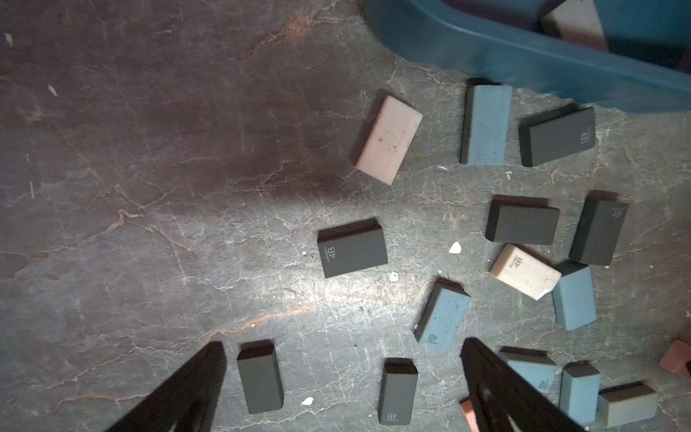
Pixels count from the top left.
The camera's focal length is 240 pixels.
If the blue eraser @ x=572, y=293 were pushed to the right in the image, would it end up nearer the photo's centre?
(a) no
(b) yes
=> (a)
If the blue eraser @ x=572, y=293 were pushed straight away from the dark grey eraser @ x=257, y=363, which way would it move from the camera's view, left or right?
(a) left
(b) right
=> (b)
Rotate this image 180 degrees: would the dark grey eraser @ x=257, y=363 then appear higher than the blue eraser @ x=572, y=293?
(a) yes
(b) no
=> (a)
